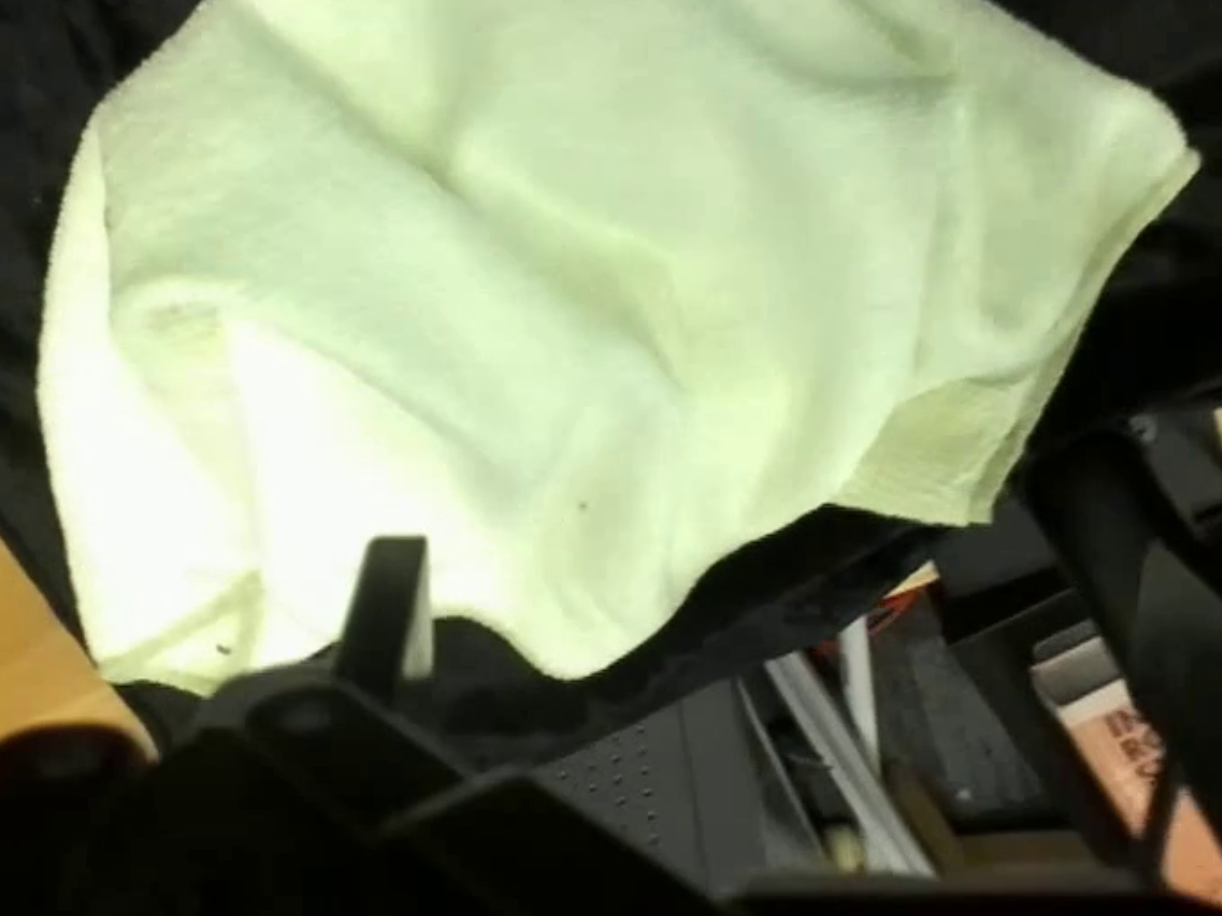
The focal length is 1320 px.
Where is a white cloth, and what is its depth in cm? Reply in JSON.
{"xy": [600, 215], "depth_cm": 25.7}
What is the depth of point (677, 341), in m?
0.270
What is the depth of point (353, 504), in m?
0.298
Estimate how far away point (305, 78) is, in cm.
24.8
